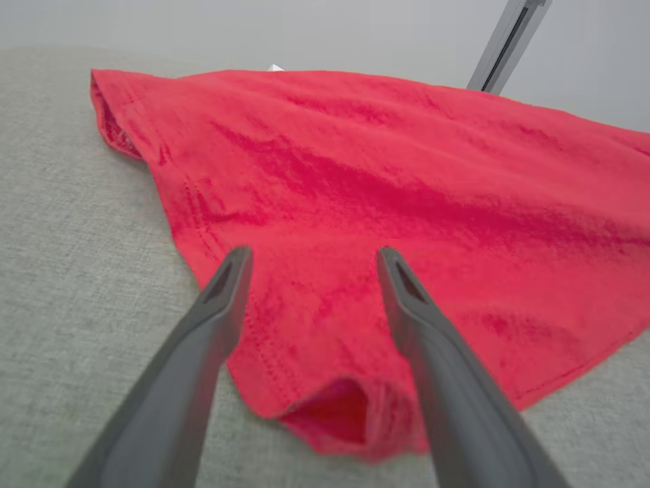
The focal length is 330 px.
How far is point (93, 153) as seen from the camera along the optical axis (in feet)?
0.627

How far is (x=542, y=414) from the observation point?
0.440 ft

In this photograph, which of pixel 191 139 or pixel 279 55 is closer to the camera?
pixel 191 139

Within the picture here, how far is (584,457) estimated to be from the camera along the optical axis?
125 millimetres

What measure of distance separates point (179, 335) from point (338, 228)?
11.6cm

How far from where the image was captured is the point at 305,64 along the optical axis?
604 millimetres

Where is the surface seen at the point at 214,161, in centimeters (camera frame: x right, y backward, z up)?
(-5.9, -17.8, 4.5)

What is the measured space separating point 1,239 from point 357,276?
0.519ft

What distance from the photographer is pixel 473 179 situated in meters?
0.185

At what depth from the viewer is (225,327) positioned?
0.080 metres

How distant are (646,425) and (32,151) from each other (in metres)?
0.336

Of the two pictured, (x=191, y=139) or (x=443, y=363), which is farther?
(x=191, y=139)

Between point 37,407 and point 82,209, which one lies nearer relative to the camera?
point 37,407

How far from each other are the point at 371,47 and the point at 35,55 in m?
0.485

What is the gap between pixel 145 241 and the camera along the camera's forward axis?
153 millimetres

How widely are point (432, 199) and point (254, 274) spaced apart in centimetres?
10.3

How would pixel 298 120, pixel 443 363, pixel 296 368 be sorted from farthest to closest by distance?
pixel 298 120 → pixel 296 368 → pixel 443 363

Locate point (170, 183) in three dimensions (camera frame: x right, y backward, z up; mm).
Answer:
(-77, -165, 31)

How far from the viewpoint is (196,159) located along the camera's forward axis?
0.580 feet

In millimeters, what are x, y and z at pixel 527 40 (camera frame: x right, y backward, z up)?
(351, -549, 353)

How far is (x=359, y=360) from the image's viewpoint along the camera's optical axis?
130mm

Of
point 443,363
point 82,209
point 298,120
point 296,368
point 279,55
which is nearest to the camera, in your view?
point 443,363

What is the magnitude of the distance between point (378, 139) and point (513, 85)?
1.881 ft
